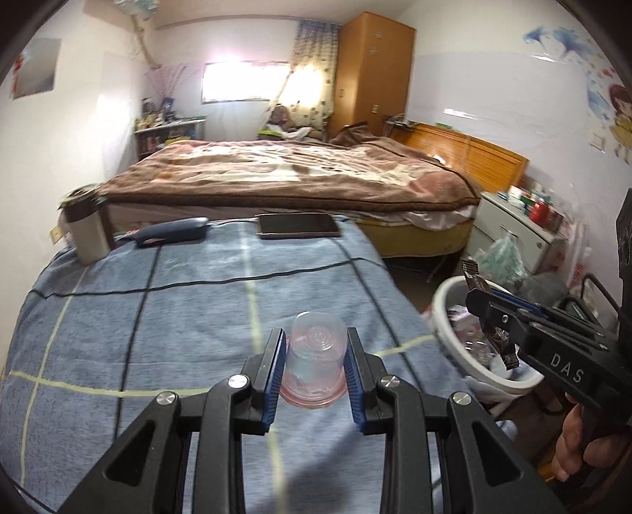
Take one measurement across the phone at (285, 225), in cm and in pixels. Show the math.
Actual span ≈ 15.3 cm
Edge pixels: (257, 226), (336, 224)
Span in the image = sqrt((336 - 257)^2 + (226 - 224)^2) = 79 px
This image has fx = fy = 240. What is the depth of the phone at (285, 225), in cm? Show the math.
Distance from the camera = focal length * actual span / span in the image = 240 * 15.3 / 79 = 46.5 cm
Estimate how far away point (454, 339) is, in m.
0.268
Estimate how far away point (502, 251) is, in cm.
73.5
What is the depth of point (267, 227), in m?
0.435
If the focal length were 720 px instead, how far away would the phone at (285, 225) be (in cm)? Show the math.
Distance from the camera = focal length * actual span / span in the image = 720 * 15.3 / 79 = 139.4 cm
